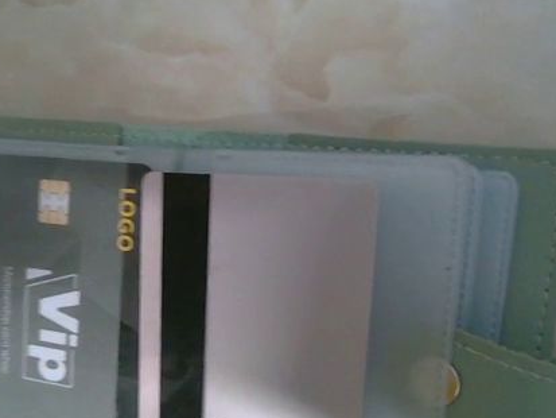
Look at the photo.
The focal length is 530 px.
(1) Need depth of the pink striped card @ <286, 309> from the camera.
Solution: Roughly 111 mm.
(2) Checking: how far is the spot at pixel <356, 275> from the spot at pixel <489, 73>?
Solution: Roughly 49 mm.
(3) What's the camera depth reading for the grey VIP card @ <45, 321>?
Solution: Roughly 131 mm.
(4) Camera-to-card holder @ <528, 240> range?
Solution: Roughly 109 mm.
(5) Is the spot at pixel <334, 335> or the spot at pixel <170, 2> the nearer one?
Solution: The spot at pixel <334, 335>.
